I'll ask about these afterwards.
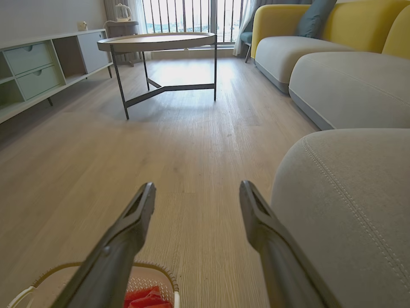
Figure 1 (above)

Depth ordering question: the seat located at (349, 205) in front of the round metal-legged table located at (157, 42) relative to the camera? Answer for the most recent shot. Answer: Yes.
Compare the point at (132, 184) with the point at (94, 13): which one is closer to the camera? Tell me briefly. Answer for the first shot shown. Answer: Should be the point at (132, 184).
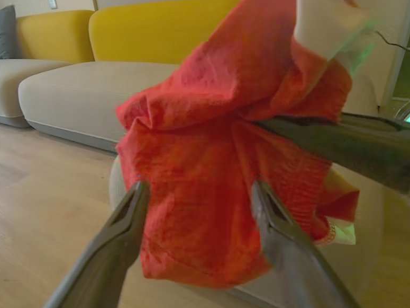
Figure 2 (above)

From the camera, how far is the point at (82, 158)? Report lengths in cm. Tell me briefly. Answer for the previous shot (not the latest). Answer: Around 103.4 centimetres.
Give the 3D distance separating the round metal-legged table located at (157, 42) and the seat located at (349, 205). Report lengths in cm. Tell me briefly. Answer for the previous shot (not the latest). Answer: Around 118.5 centimetres, point to point.
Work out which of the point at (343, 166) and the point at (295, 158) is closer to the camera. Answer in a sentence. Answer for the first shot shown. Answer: The point at (343, 166) is nearer the lens.
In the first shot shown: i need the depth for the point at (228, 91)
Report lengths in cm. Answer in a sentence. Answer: The point at (228, 91) sits about 185.5 centimetres away.
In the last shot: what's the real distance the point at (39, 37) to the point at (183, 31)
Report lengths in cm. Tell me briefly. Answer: About 137.1 centimetres apart.
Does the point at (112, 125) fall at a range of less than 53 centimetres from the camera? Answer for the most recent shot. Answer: No.
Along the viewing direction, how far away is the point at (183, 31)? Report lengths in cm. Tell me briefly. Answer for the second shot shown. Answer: 141.0 centimetres.
